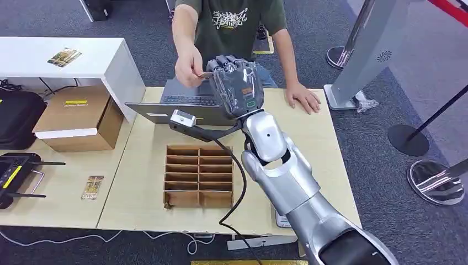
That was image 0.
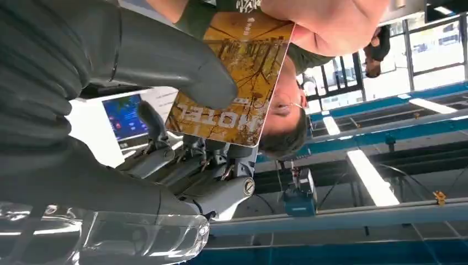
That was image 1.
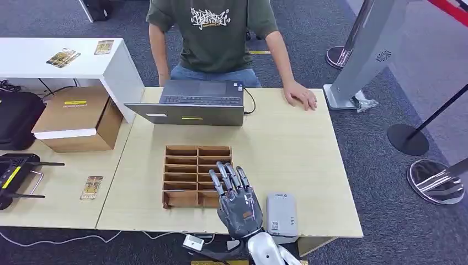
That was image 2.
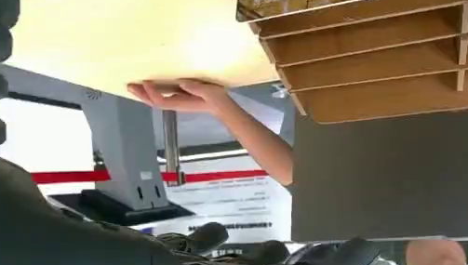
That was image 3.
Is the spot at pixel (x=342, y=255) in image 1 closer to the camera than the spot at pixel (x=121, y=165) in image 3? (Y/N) N
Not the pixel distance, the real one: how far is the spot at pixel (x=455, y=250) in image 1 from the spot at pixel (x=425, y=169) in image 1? 1.29 m
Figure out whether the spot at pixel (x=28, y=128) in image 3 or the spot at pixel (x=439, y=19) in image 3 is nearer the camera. The spot at pixel (x=439, y=19) in image 3
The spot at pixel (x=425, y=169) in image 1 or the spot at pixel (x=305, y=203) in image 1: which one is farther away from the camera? The spot at pixel (x=425, y=169) in image 1
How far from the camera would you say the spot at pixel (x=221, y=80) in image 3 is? 0.68 m
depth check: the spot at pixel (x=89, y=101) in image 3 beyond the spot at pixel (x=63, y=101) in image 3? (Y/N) N
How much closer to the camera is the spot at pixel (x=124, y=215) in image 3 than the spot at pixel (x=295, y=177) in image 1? 0.69 m
